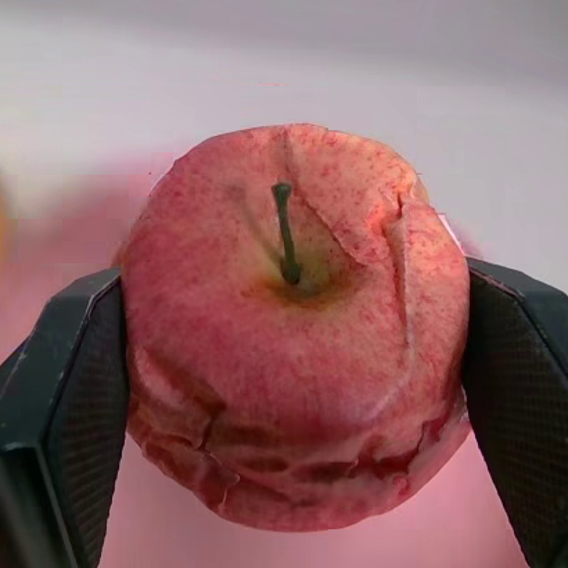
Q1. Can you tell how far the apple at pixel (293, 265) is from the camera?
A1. 0.09 m or so.

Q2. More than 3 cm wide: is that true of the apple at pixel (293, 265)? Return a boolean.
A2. true

